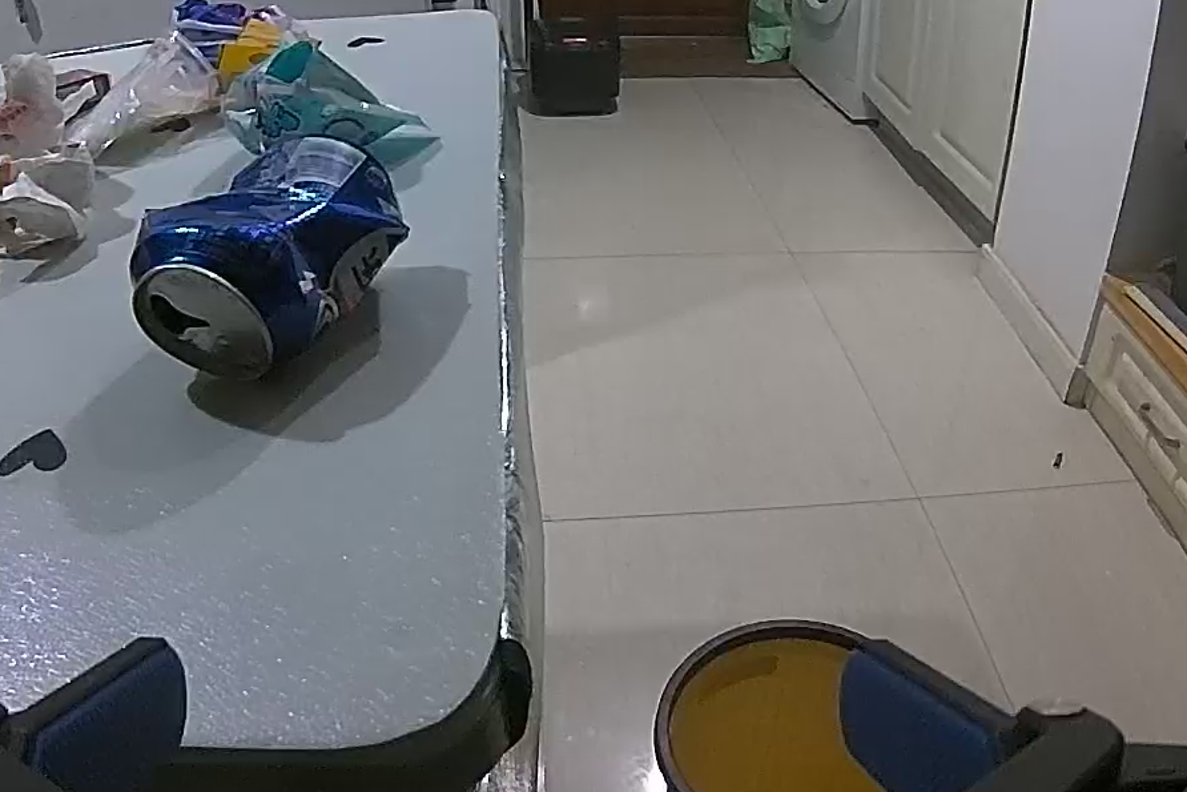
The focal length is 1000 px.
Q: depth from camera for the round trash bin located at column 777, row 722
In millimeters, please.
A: About 918 mm
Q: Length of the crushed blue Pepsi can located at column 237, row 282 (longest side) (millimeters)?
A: About 104 mm
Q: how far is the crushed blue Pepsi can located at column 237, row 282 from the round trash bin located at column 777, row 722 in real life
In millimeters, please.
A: About 785 mm
